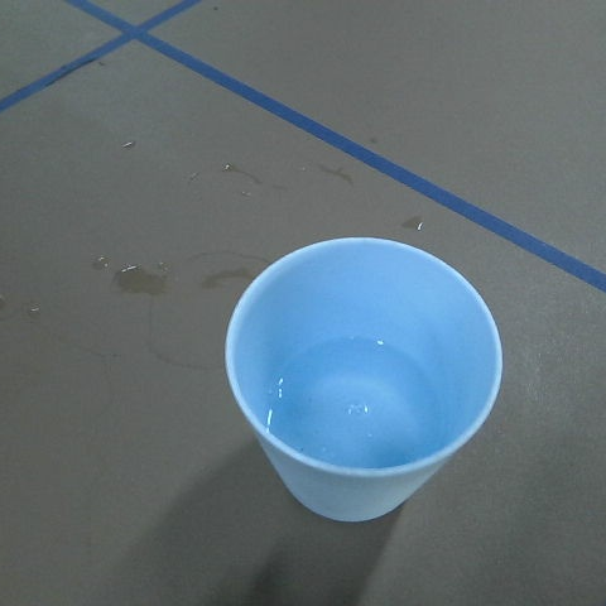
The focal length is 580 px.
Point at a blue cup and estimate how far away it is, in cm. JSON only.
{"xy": [364, 354], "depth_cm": 22.2}
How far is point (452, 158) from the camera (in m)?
0.330
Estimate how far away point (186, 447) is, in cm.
23.2
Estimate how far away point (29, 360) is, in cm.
25.3
